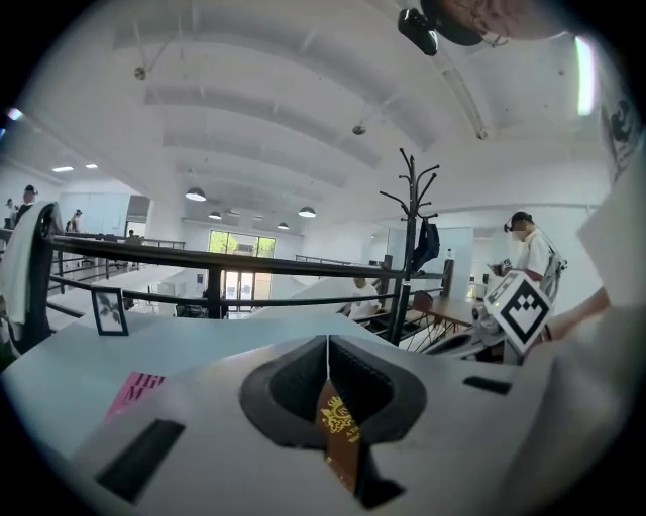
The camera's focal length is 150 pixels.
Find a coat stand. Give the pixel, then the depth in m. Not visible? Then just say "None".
(409, 242), 0.75 m
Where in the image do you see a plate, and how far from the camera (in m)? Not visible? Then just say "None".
None
